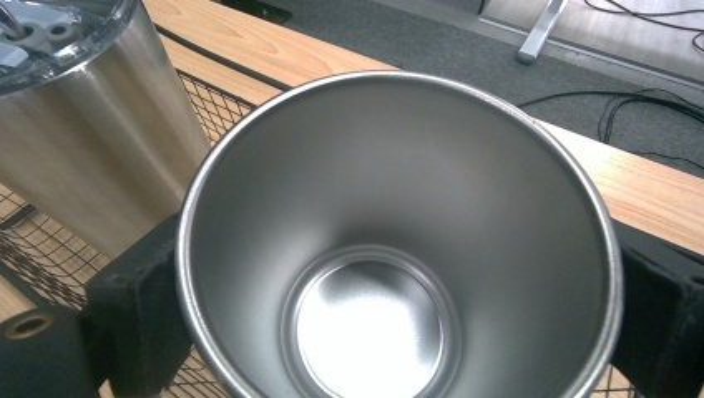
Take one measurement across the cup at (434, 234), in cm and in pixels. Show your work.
True size ≈ 7.9 cm
Endpoints: (178, 234), (613, 234)
Size in pixels = 613 − 178 = 435 px
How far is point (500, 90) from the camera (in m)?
1.304
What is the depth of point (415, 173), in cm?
9.7
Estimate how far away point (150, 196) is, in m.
0.174
